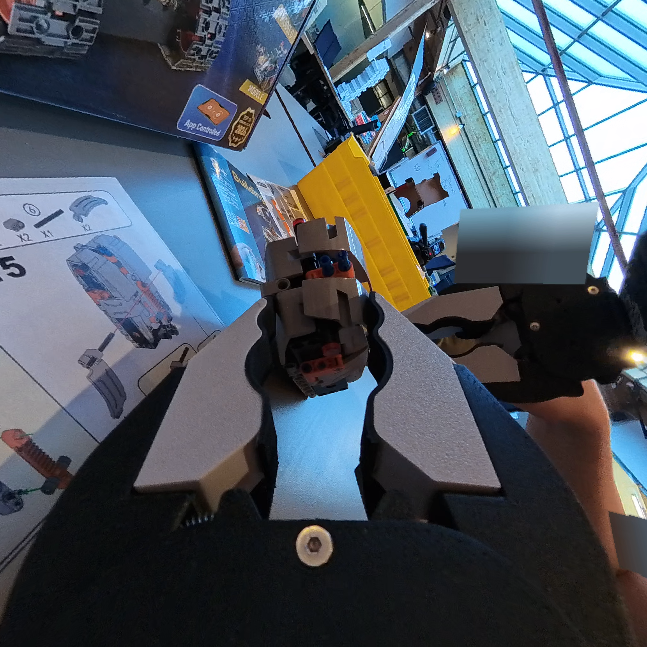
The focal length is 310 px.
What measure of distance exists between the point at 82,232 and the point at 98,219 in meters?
0.01

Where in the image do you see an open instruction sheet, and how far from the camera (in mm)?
(50, 318), 106 mm

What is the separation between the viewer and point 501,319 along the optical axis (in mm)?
229

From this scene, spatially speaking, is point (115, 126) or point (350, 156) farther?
point (350, 156)

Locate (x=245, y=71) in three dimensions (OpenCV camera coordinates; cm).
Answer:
(-4.8, -15.7, 19.9)

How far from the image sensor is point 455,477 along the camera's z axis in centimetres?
6.3

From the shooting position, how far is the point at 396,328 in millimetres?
109

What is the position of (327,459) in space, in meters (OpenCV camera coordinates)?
(0.004, 0.099, 0.225)

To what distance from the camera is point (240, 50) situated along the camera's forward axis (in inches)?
7.20

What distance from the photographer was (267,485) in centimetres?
16.2

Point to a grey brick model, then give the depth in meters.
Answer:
(315,318), 0.138 meters

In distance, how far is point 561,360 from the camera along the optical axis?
0.639ft

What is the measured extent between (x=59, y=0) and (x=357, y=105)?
19.712 ft

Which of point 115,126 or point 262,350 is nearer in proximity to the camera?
point 262,350

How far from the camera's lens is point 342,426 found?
0.27 m

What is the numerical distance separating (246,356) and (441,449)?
5.9cm

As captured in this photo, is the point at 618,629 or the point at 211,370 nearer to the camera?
the point at 618,629

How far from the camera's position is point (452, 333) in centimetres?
25.0

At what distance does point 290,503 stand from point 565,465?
23.4cm
